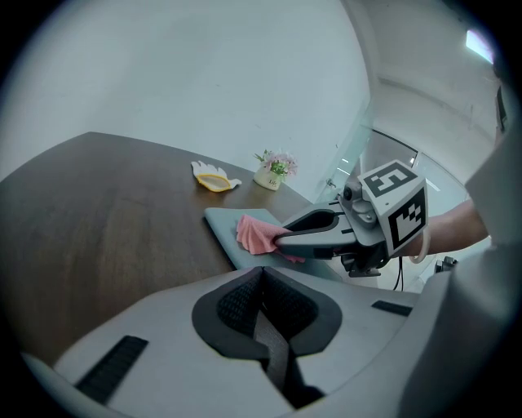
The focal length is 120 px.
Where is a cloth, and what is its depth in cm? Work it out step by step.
Location: (256, 235)
Endpoints: (267, 252), (276, 225)
Size in the image = √((276 − 267)² + (252 − 225)²) = 28 px
Actual size ≈ 3.9 cm
Distance from the camera = focal length × actual size ÷ size in the image = 120 × 3.9 ÷ 28 = 16.7 cm
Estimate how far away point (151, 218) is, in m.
0.131
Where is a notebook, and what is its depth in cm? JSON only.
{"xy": [222, 222], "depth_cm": 18.0}
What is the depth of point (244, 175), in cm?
55.6
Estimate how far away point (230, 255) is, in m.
0.144
